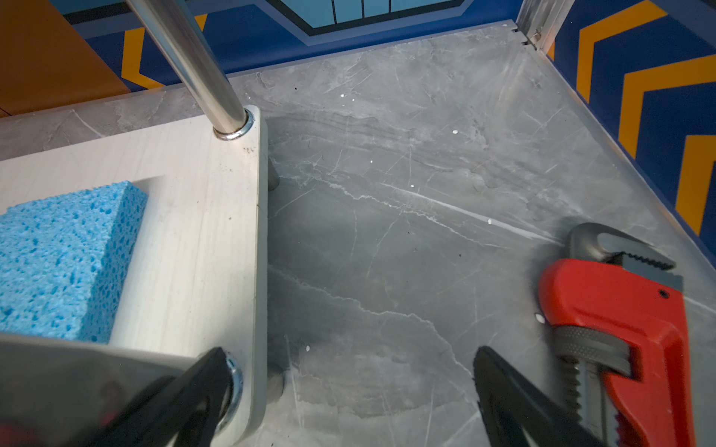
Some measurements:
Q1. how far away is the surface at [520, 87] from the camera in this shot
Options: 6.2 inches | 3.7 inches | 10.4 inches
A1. 10.4 inches

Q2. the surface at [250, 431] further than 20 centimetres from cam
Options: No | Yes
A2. No

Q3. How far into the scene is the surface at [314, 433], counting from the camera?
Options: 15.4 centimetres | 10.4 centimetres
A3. 15.4 centimetres

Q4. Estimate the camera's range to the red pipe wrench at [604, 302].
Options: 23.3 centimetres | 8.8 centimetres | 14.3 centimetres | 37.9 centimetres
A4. 14.3 centimetres

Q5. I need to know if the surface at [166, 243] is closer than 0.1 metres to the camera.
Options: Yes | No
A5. No

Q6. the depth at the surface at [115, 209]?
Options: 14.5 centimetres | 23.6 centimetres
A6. 14.5 centimetres

